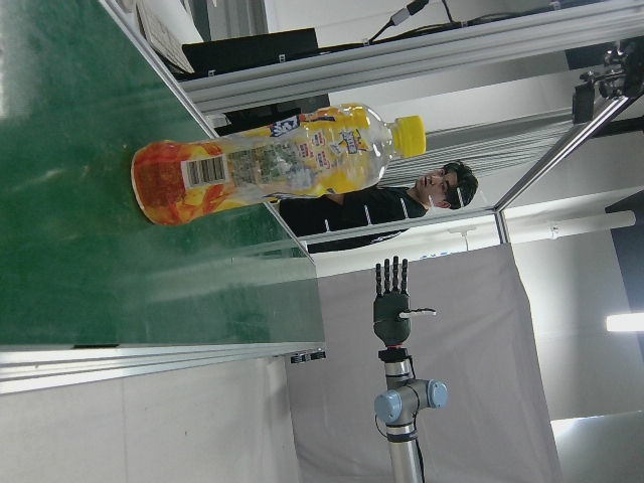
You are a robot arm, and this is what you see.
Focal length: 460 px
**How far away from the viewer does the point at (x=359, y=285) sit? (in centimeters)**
176.9 centimeters

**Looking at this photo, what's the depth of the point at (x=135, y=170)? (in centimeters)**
33.1 centimeters

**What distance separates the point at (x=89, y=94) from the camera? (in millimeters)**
296 millimeters

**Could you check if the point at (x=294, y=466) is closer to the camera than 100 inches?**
Yep

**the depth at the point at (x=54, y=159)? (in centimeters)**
25.2 centimeters

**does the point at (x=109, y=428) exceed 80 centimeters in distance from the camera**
Nope

